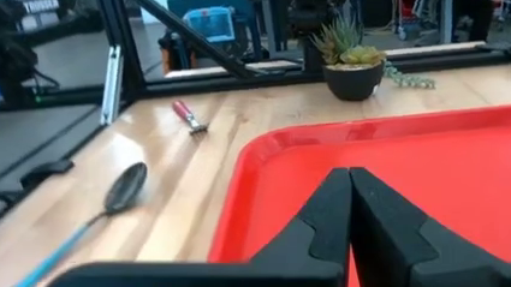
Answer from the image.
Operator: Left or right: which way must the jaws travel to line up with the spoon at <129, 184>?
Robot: left
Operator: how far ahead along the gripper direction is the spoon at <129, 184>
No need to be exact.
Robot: approx. 28 cm
